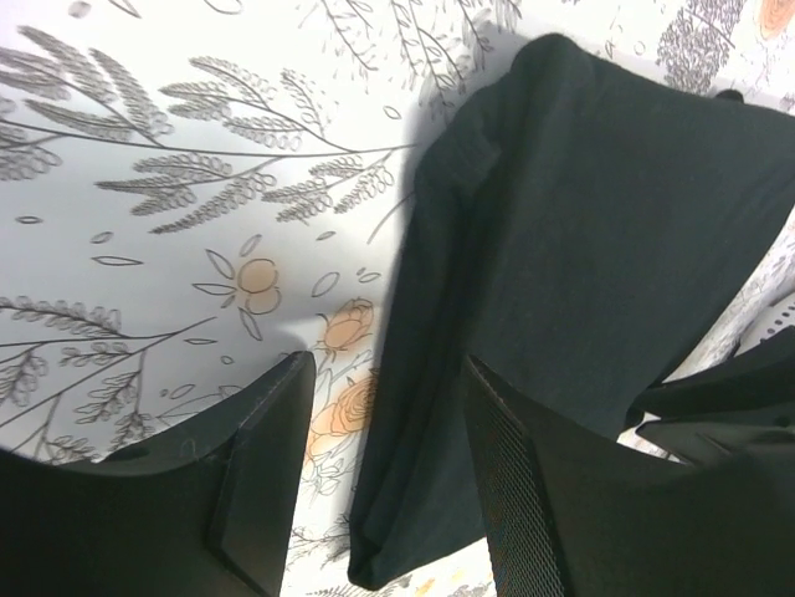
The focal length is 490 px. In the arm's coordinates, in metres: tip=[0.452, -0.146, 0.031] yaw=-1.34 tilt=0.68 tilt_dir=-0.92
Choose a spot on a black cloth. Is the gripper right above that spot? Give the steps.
Black cloth: pixel (600, 205)
Where the gripper would land: (355, 336)
Error right in the picture ≈ 0.090 m
Error up in the picture ≈ 0.030 m
Picture right, in the arm's axes = (cos(yaw), sin(yaw)) = (cos(-1.34), sin(-1.34)) = (0.229, -0.973)
Picture up, in the arm's axes = (-sin(yaw), cos(yaw)) = (0.973, 0.229)
Move = error right · picture right + error up · picture up = 0.090 · (0.229, -0.973) + 0.030 · (0.973, 0.229) = (0.050, -0.081) m
Goal = tip + move = (0.452, -0.146) + (0.050, -0.081) = (0.502, -0.227) m
Length of the move = √(0.050² + (-0.081)²) = 0.095 m
Lined up (within 0.02 m)? 0.095 ≥ 0.02, so no
